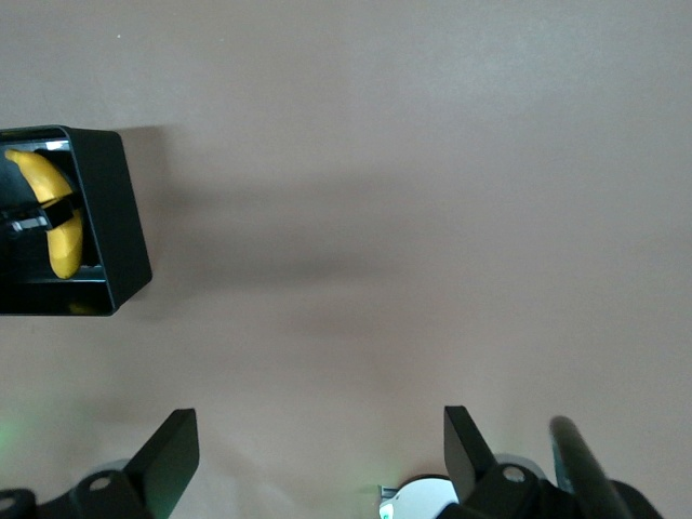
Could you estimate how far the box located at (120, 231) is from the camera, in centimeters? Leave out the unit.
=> 56.2
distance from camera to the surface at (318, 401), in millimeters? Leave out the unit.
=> 667
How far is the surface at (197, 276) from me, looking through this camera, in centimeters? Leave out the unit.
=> 63.0
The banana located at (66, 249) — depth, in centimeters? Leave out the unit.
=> 55.4
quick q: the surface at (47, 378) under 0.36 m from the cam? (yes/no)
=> no
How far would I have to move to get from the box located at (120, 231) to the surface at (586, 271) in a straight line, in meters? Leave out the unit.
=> 0.616
